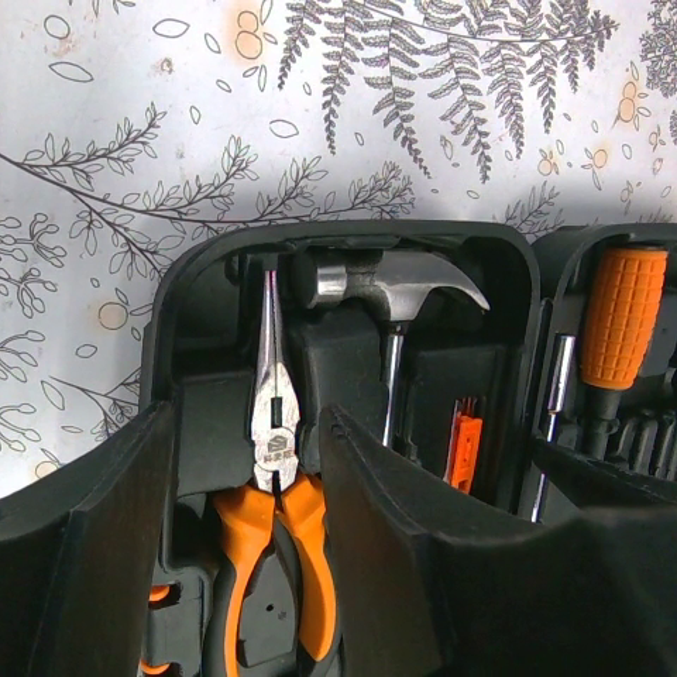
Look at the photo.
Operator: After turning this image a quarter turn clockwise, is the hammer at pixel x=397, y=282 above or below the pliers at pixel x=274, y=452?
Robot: below
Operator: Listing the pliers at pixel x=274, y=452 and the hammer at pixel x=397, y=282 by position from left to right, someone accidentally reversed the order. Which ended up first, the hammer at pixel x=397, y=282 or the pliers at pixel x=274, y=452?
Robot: the hammer
